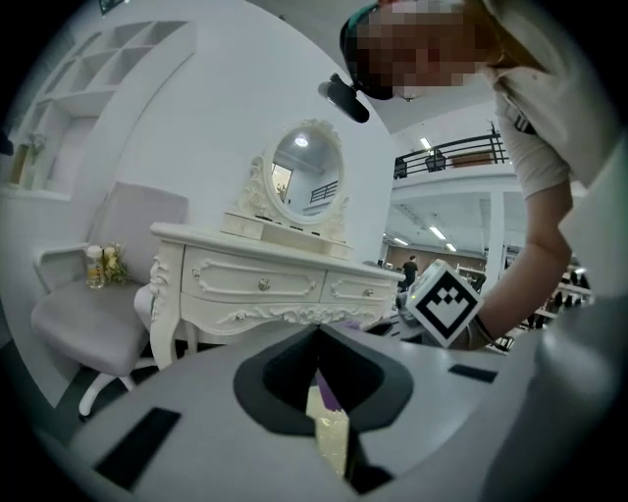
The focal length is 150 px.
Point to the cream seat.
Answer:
(331, 436)

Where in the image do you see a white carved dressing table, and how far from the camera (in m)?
[263, 281], 0.346 m

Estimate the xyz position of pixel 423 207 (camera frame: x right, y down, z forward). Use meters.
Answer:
(2.806, -1.116, 3.172)

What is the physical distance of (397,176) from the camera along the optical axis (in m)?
3.237

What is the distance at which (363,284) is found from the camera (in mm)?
542

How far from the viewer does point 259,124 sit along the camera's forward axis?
24.89 inches

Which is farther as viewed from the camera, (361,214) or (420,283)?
(361,214)

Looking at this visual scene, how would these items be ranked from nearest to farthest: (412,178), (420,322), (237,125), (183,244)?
1. (420,322)
2. (183,244)
3. (237,125)
4. (412,178)

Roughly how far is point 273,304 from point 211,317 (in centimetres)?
16.4

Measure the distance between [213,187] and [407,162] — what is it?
162.30 inches

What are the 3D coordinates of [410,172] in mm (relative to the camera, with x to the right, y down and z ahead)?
(2296, -1865, 2866)

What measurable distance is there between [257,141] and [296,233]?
1.786ft

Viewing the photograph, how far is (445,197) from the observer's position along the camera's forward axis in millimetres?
2176

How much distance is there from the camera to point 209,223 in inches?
24.05

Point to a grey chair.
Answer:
[83,319]

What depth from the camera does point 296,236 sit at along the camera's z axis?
72.3 cm

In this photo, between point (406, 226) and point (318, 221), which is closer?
point (318, 221)

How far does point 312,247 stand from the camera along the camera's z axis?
30.96 inches

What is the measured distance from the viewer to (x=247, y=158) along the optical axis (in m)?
0.647

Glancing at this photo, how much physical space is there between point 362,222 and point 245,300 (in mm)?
940
